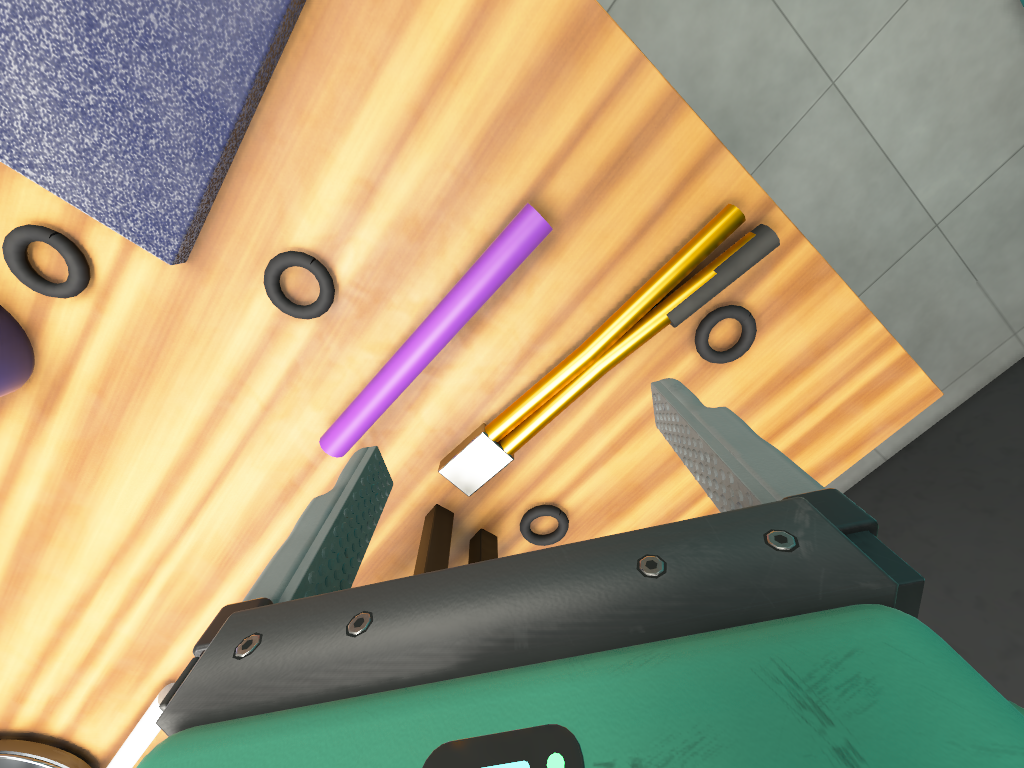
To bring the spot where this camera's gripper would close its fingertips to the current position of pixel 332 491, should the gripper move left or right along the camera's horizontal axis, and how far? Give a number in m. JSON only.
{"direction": "left", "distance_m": 0.063}

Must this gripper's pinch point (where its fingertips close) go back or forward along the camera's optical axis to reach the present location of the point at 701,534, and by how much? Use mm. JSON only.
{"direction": "back", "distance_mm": 95}

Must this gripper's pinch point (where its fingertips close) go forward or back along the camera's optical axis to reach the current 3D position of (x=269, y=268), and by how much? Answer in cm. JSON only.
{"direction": "forward", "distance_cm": 15.5}

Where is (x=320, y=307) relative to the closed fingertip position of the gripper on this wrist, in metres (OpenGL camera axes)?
(-0.160, 0.084, -0.169)

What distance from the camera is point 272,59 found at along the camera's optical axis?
267 mm

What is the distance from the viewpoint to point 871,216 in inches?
41.73

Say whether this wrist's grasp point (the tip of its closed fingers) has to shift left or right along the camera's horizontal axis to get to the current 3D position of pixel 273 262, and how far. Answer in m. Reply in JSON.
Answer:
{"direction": "left", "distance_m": 0.190}

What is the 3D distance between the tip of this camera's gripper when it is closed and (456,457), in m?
0.238

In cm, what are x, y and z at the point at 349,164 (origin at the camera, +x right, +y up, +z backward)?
(-12.2, 16.5, -30.1)

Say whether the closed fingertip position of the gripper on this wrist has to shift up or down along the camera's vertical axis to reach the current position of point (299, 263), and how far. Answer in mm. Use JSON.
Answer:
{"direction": "up", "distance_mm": 116}

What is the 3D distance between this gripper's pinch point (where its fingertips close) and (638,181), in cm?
25.5

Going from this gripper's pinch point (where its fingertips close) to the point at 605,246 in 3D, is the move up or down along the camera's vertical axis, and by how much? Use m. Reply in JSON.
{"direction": "up", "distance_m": 0.135}

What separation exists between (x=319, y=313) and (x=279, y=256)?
0.167 feet

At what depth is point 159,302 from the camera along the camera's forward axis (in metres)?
0.336

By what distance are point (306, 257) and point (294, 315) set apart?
1.96 inches

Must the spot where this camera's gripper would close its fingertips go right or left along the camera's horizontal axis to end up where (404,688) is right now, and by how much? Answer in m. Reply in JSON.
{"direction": "left", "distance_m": 0.017}

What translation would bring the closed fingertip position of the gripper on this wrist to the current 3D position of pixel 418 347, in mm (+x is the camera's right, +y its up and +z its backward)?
(-80, 51, -171)

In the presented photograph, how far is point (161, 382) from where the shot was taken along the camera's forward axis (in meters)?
0.364

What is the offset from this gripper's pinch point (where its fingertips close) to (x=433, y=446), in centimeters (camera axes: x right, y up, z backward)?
(-8.1, -4.2, -24.3)

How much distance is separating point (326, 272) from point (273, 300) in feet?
0.165
